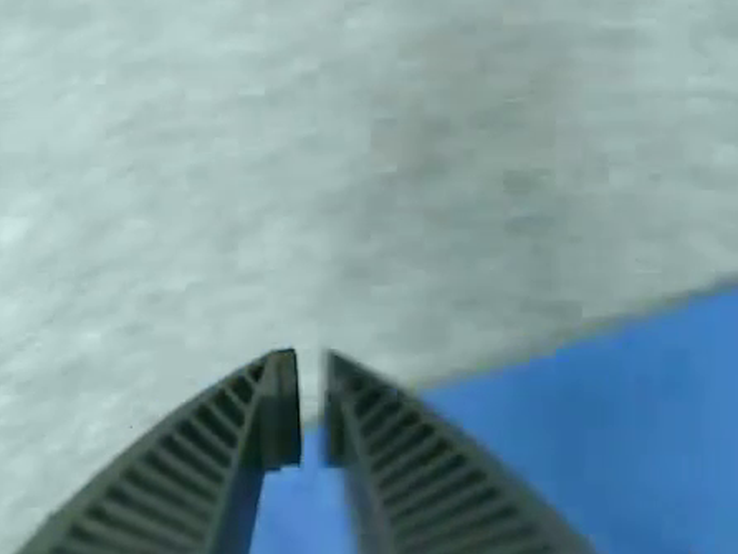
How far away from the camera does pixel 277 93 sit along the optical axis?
0.245 m

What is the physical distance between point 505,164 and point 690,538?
4.63 inches

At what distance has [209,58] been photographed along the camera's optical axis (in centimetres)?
24.9

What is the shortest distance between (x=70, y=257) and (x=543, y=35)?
0.170m

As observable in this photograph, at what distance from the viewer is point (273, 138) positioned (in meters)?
0.243

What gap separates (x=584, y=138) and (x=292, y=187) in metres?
0.093

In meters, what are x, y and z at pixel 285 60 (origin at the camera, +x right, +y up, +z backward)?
(-0.028, 0.072, -0.246)

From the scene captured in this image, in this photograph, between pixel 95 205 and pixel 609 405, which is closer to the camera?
pixel 609 405

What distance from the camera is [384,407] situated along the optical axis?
0.115 metres

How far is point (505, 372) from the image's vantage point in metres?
0.223

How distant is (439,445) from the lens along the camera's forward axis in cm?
10.5

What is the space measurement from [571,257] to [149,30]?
6.30 inches

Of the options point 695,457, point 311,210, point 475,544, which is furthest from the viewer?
point 311,210

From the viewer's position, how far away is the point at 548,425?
0.219 meters

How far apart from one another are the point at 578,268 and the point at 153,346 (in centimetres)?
13.4

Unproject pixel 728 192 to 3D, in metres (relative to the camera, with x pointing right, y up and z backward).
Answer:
(0.107, 0.025, -0.226)

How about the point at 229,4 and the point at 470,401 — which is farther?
the point at 229,4

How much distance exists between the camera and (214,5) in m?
0.251

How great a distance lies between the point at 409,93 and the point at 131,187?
0.097m

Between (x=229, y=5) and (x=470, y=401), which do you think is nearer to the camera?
(x=470, y=401)

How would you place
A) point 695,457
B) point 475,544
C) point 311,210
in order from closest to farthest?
point 475,544, point 695,457, point 311,210

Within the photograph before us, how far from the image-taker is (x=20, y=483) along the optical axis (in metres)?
0.234

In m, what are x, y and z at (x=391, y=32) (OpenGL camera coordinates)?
(0.007, 0.081, -0.244)
